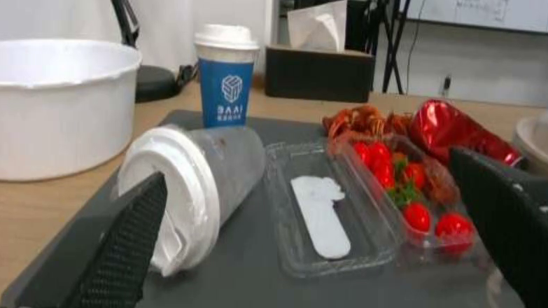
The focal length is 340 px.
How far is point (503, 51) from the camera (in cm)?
265.9
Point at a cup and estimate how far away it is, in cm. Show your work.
Pixel: (227, 49)
Edge pixels: (200, 76), (251, 73)
Size in the image = √((251 − 200)² + (76 − 73)²) = 51 px
Real size ≈ 6.8 cm
Distance = focal length × real size ÷ size in the image = 340 × 6.8 ÷ 51 = 45.3 cm
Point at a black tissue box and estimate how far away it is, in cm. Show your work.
Pixel: (327, 75)
Edge pixels: (266, 70), (372, 77)
Size in the image = √((372 − 266)² + (77 − 70)²) = 106 px
Real size ≈ 22.7 cm
Distance = focal length × real size ÷ size in the image = 340 × 22.7 ÷ 106 = 72.8 cm
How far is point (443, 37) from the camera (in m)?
2.62
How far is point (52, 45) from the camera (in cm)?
51.6
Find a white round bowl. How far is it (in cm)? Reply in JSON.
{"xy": [36, 108], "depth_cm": 34.9}
